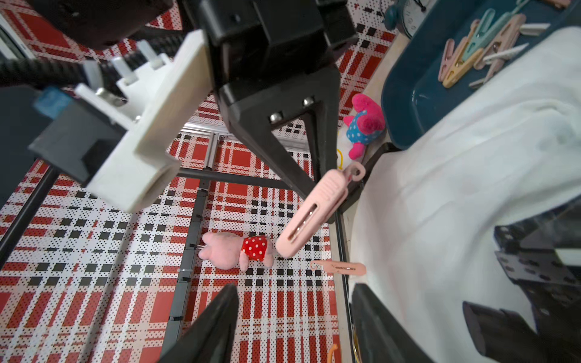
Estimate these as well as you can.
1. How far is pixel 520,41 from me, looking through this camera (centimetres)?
Pixel 520,41 sits about 24.2 centimetres away.
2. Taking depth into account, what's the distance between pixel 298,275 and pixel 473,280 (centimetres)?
Approximately 60.5 centimetres.
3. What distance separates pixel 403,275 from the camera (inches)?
Estimated at 8.0 inches.
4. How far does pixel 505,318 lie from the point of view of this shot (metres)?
The camera is 0.136 metres from pixel 505,318.
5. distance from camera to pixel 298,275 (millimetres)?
Somewhere near 693 millimetres.
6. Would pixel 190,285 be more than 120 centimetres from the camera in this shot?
Nope
